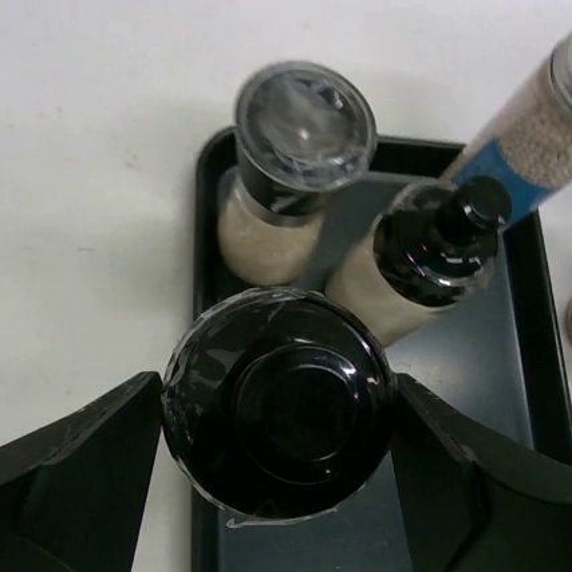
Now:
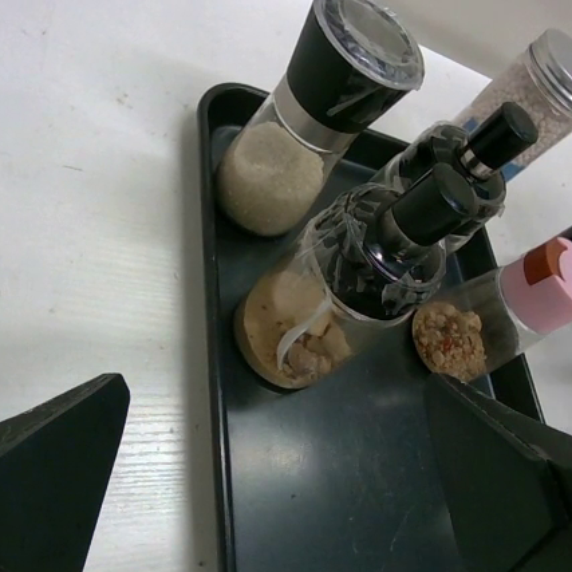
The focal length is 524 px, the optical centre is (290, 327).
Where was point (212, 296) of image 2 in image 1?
hidden
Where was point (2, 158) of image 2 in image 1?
[26, 254]
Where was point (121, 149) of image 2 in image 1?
[130, 218]
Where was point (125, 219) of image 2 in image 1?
[132, 292]
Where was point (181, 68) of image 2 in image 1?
[193, 108]
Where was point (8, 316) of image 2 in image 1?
[35, 401]
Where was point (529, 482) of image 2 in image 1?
on the gripper
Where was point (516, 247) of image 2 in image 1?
out of view
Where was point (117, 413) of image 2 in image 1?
on the gripper
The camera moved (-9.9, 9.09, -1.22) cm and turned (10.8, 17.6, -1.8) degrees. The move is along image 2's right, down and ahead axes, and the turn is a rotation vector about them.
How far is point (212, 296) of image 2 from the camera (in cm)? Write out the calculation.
In image 1: hidden, so can't triangulate
Depth by eye ≈ 26.8 cm
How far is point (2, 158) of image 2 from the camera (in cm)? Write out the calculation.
In image 1: (26, 254)
Lens distortion: small
Without the rotation = (26, 254) rotated by (-10.8, -17.6, 1.8) degrees = (-215, 335)
Shift in x = -215 − 2 = -217 px
Pixels from centre = -215 − 290 = -505 px
Depth = (focal length × move right − pixels from centre × move ahead) / shift = (524 × (-9.9) − (-505) × (-1.22)) / (-217) = (-5187.6 − 616.1) / (-217) = -5803.7 / (-217) = 26.7 cm
